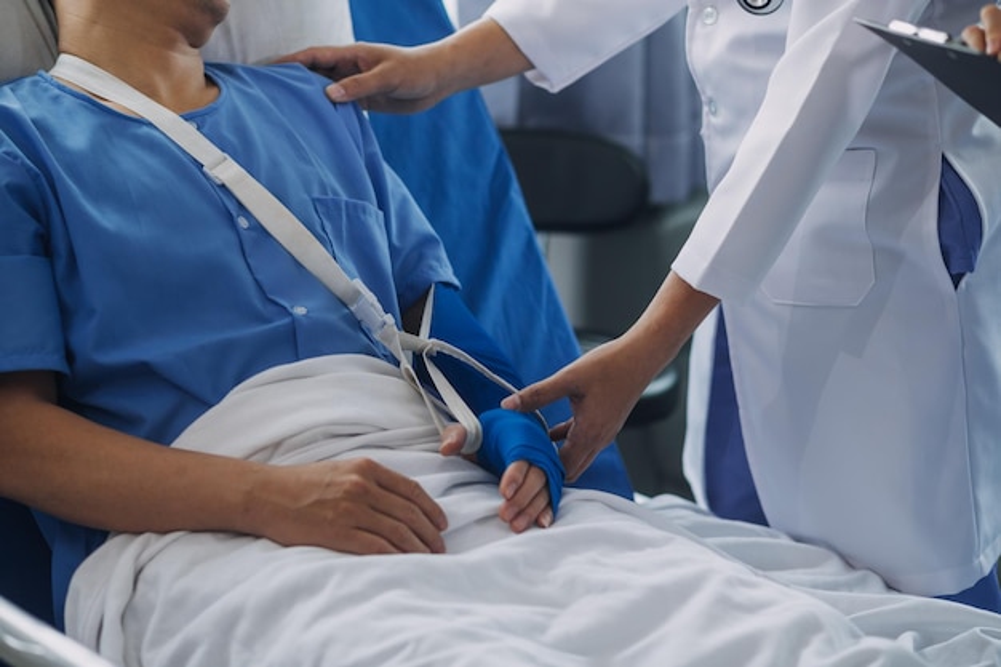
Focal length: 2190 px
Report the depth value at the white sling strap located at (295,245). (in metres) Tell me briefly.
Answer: Depth: 1.95 m.
